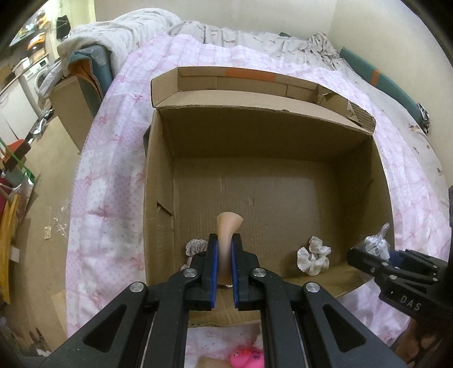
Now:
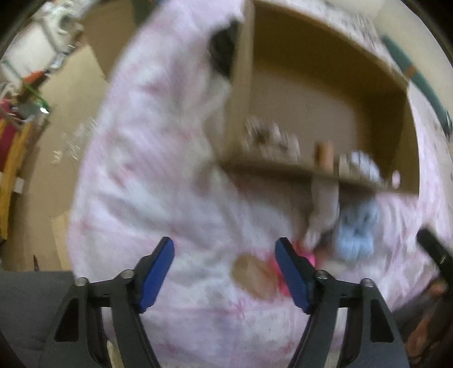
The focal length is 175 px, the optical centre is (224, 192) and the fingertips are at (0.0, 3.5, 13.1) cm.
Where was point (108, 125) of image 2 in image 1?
[76, 241]
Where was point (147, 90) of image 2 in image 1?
[99, 215]
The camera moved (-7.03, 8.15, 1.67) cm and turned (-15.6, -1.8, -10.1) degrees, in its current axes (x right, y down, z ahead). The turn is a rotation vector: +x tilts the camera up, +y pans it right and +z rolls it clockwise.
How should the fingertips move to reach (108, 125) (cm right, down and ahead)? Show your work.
Same point in image 1: (76, 241)
Lens distortion: too large to triangulate
Estimated depth ≈ 20.0 cm
Right of the camera ≈ -16.9 cm
Down from the camera ≈ -9.8 cm
From the fingertips = (right, down, depth) - fingertips = (-16.9, -9.8, 20.0) - (0.0, 3.5, 13.1) = (-16.9, -13.3, 6.9) cm
Between the fingers? no
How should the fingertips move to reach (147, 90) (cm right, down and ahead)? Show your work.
Same point in image 1: (99, 215)
Lens distortion: too large to triangulate
Estimated depth ≈ 18.9 cm
Right of the camera ≈ -10.3 cm
Down from the camera ≈ -13.7 cm
From the fingertips = (right, down, depth) - fingertips = (-10.3, -13.7, 18.9) - (0.0, 3.5, 13.1) = (-10.3, -17.2, 5.8) cm
Between the fingers? no
